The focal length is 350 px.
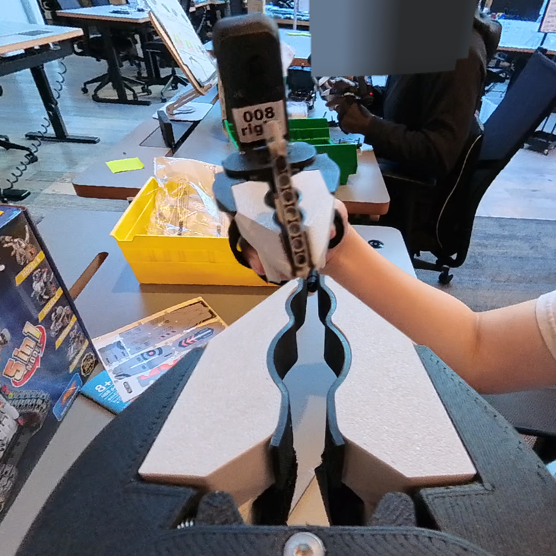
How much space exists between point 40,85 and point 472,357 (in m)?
3.53

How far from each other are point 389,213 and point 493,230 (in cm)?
137.2

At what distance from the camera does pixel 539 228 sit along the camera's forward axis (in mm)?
2183

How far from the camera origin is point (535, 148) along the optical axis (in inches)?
134.51

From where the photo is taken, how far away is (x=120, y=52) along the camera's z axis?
437.9cm

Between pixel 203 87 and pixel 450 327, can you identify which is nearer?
pixel 450 327

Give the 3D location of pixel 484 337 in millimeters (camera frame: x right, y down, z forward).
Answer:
(242, 71, 376)

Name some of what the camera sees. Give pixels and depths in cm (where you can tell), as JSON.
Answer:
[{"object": "instruction sheet", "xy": [155, 342], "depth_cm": 51.5}, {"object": "small black pin", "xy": [311, 281]}, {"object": "yellow bin", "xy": [169, 252], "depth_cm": 57.5}]

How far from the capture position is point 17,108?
3884 millimetres

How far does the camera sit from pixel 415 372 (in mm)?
82

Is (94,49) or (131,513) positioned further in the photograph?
(94,49)

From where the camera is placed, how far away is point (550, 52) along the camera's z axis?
3331mm

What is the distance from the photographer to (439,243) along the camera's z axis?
49.74 inches

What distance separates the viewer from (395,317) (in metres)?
0.38

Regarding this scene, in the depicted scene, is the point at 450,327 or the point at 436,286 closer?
the point at 450,327

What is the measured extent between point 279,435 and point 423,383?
0.120ft

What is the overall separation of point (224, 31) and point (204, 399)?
0.24m

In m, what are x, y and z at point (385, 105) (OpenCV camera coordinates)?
(0.356, -0.545, 1.150)
